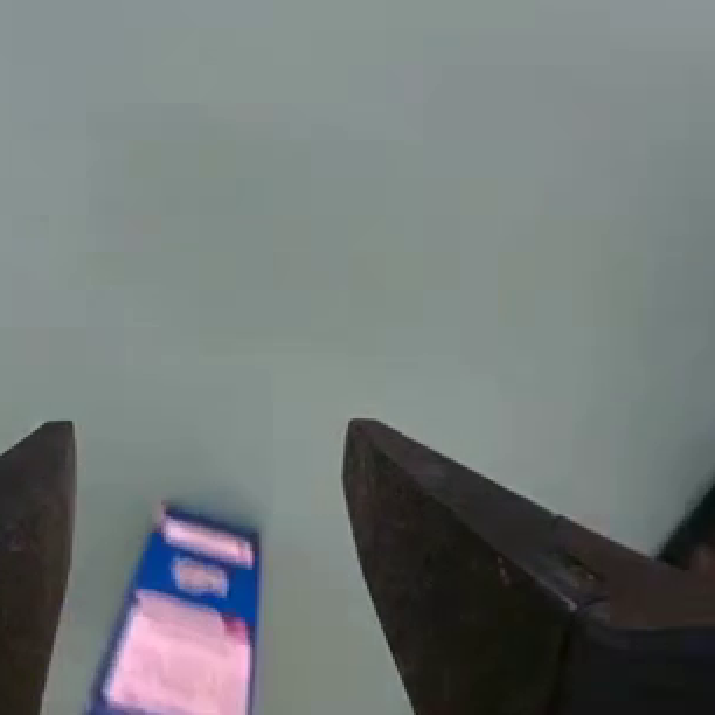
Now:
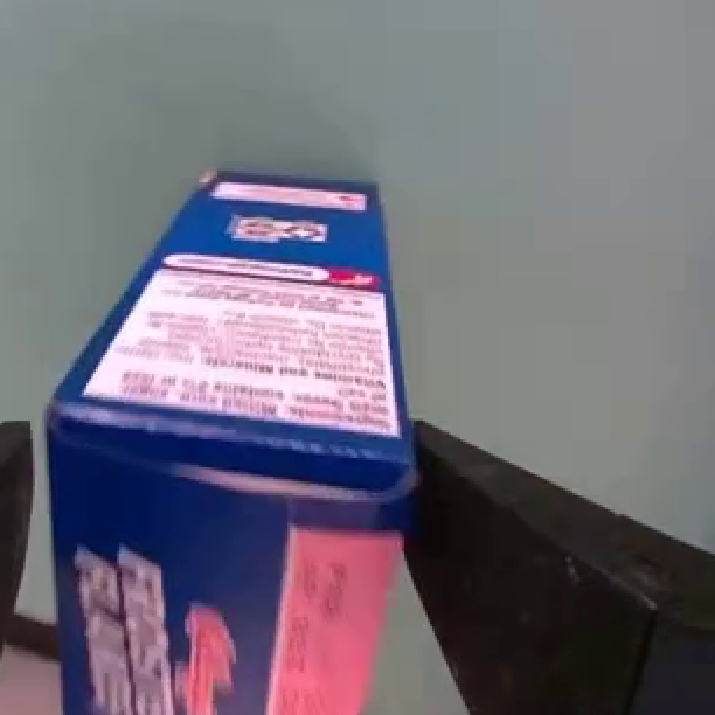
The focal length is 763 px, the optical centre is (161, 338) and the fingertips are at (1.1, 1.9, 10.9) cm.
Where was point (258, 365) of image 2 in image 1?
[185, 691]
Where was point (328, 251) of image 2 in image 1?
[226, 601]
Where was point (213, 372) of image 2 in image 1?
[164, 694]
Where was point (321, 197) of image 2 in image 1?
[226, 543]
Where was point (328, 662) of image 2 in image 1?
out of view
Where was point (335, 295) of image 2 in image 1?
[225, 645]
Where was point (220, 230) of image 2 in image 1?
[169, 573]
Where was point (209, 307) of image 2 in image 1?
[162, 643]
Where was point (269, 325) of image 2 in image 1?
[192, 663]
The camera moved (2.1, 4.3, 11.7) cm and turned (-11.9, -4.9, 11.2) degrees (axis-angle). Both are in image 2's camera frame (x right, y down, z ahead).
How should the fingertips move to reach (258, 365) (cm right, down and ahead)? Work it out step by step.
In image 1: (185, 691)
Lens distortion: small
Corrected for the turn = (185, 691) rotated by (11.9, 4.9, -11.2) degrees = (296, 500)
Shift in y = 500 - 365 = 135 px
Pixels from centre = 500 - 338 = 162 px
Depth = (focal length * move down - pixels from centre * move ahead) / shift = (763 * 4.3 - 162 * 11.7) / 135 = (3280.9 - 1895.4) / 135 = 1385.5 / 135 = 10.3 cm
Right of the camera = (x - centre x) * depth / focal length = (258 - 161) * 10.3 / 763 = 1.3 cm
Down from the camera = (y - centre y) * depth / focal length = (365 - 338) * 10.3 / 763 = 0.4 cm
Offset = (right, down, depth) - fingertips = (1.3, 0.4, 10.3) - (1.1, 1.9, 10.9) = (0.2, -1.5, -0.6) cm
Would the fingertips close on that exact spot? maybe
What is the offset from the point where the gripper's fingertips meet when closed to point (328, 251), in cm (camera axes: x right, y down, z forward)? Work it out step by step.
In image 1: (226, 601)
Lens distortion: small
Corrected for the turn = (226, 601) rotated by (11.9, 4.9, -11.2) degrees = (321, 413)
Shift in y = 413 - 251 = 162 px
Pixels from centre = 413 - 338 = 75 px
Depth = (focal length * move down - pixels from centre * move ahead) / shift = (763 * 4.3 - 75 * 11.7) / 162 = (3280.9 - 877.5) / 162 = 2403.4 / 162 = 14.8 cm
Right of the camera = (x - centre x) * depth / focal length = (328 - 161) * 14.8 / 763 = 3.2 cm
Down from the camera = (y - centre y) * depth / focal length = (251 - 338) * 14.8 / 763 = -1.7 cm
Offset = (right, down, depth) - fingertips = (3.2, -1.7, 14.8) - (1.1, 1.9, 10.9) = (2.1, -3.6, 3.9) cm
Would the fingertips close on that exact spot? no
